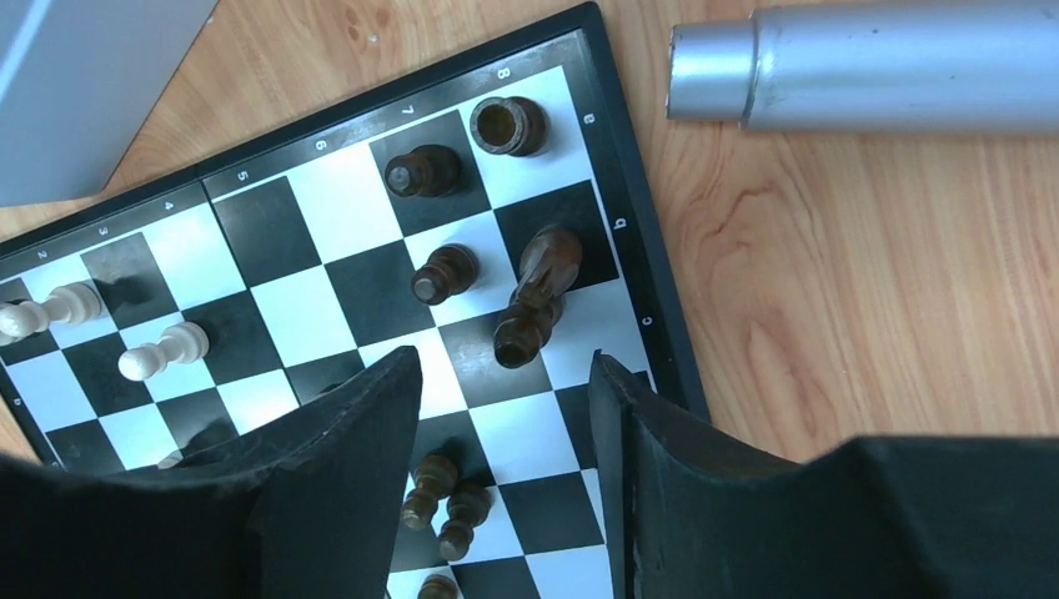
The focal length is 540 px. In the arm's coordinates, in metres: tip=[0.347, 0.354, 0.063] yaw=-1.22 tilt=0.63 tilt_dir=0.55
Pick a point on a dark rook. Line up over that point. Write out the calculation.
Dark rook: pixel (507, 124)
Going straight down, the gripper lands at: (502, 361)
Offset right in the image: about 0.003 m
Offset up in the image: about 0.063 m
Image right, in the arm's axes = (cos(yaw), sin(yaw)) = (cos(-1.22), sin(-1.22)) = (0.344, -0.939)
Image up, in the arm's axes = (-sin(yaw), cos(yaw)) = (0.939, 0.344)
Move = offset right * image right + offset up * image up = 0.003 * (0.344, -0.939) + 0.063 * (0.939, 0.344) = (0.060, 0.019) m
Goal = tip + move = (0.347, 0.354) + (0.060, 0.019) = (0.407, 0.373) m
Length of the move = sqrt(0.060^2 + 0.019^2) = 0.063 m
Lined up before the move (within 0.02 m)? 0.063 >= 0.02, so no
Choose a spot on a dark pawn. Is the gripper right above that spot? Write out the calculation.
Dark pawn: pixel (422, 171)
Going straight down, the gripper lands at: (502, 361)
Offset right in the image: about -0.022 m
Offset up in the image: about 0.051 m
Image right, in the arm's axes = (cos(yaw), sin(yaw)) = (cos(-1.22), sin(-1.22)) = (0.344, -0.939)
Image up, in the arm's axes = (-sin(yaw), cos(yaw)) = (0.939, 0.344)
Move = offset right * image right + offset up * image up = -0.022 * (0.344, -0.939) + 0.051 * (0.939, 0.344) = (0.040, 0.038) m
Goal = tip + move = (0.347, 0.354) + (0.040, 0.038) = (0.387, 0.392) m
Length of the move = sqrt(0.040^2 + 0.038^2) = 0.055 m
Lined up (within 0.02 m)? 0.055 >= 0.02, so no
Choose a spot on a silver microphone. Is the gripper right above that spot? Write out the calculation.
Silver microphone: pixel (874, 64)
Going straight down, the gripper lands at: (502, 361)
Offset right in the image: about 0.089 m
Offset up in the image: about 0.075 m
Image right, in the arm's axes = (cos(yaw), sin(yaw)) = (cos(-1.22), sin(-1.22)) = (0.344, -0.939)
Image up, in the arm's axes = (-sin(yaw), cos(yaw)) = (0.939, 0.344)
Move = offset right * image right + offset up * image up = 0.089 * (0.344, -0.939) + 0.075 * (0.939, 0.344) = (0.101, -0.058) m
Goal = tip + move = (0.347, 0.354) + (0.101, -0.058) = (0.448, 0.296) m
Length of the move = sqrt(0.101^2 + (-0.058)^2) = 0.116 m
Lined up (within 0.02 m)? 0.116 >= 0.02, so no
